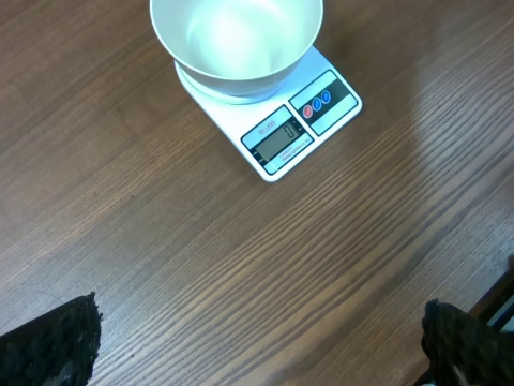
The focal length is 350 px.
Query: How far in the gripper's pointing direction does the scale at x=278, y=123 lie beyond the fingertips?
Result: ~32.0 centimetres
Query: how far left-right is the scale relative to the hand
Result: right 1.1 centimetres
